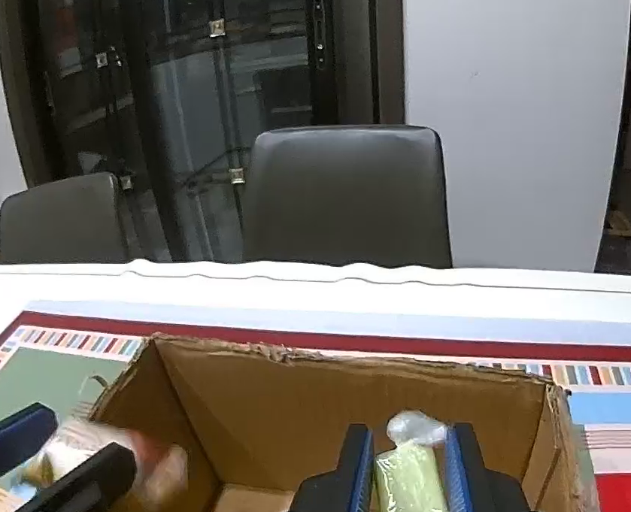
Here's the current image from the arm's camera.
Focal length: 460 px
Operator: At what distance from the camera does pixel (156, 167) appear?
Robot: I'd say 1617 millimeters.
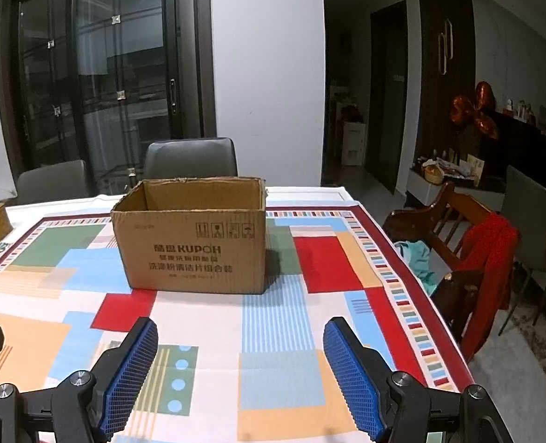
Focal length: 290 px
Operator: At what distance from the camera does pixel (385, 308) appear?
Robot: I'd say 426 millimeters.
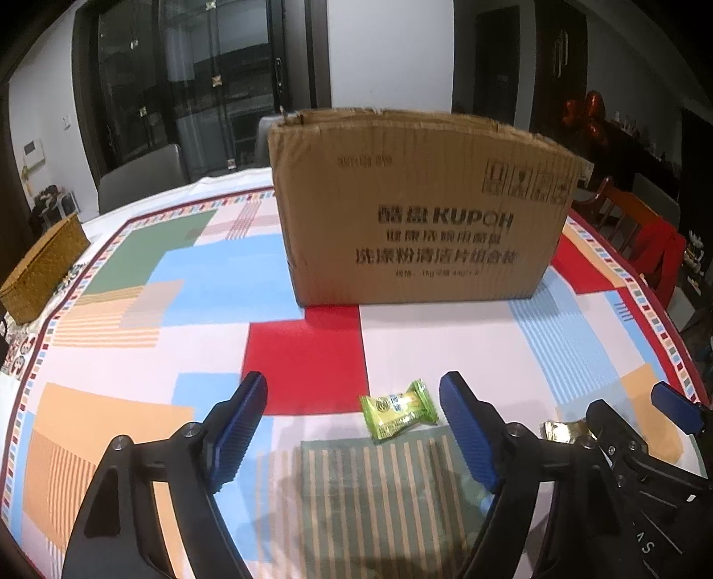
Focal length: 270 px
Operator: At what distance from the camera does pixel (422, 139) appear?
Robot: I'd say 136 millimeters.
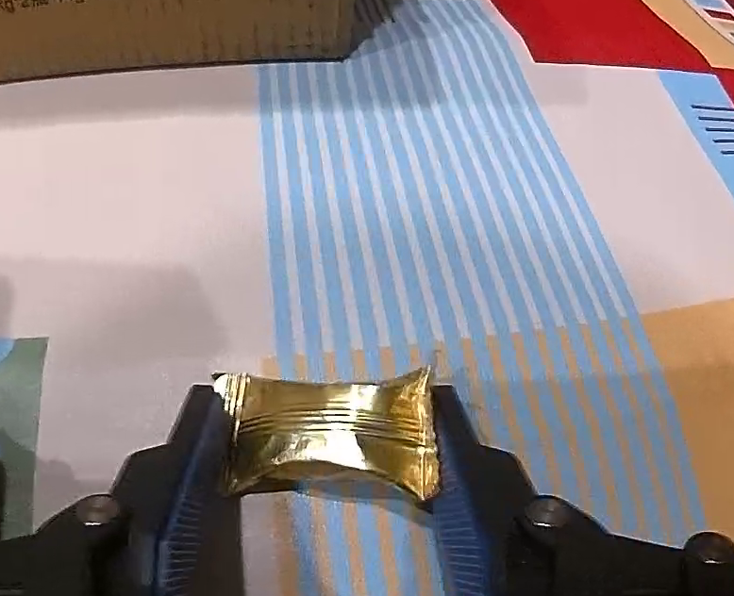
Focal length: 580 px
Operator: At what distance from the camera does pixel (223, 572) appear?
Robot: I'd say 109 millimeters.
